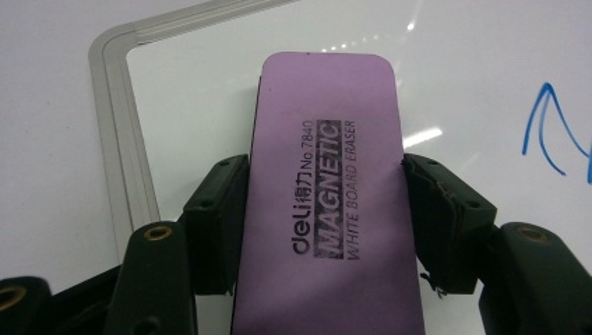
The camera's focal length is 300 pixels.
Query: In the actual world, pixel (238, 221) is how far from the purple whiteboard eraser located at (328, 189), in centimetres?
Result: 2.6 cm
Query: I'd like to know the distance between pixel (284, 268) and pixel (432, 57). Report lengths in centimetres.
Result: 13.3 cm
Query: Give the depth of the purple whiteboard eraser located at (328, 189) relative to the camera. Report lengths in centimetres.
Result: 8.5 cm
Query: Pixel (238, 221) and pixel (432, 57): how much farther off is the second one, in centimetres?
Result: 7.4 cm
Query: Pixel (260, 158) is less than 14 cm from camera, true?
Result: yes
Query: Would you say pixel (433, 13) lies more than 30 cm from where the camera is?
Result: no
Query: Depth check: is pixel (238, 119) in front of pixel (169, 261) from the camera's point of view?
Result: no
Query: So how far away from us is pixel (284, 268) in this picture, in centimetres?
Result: 7.7 cm
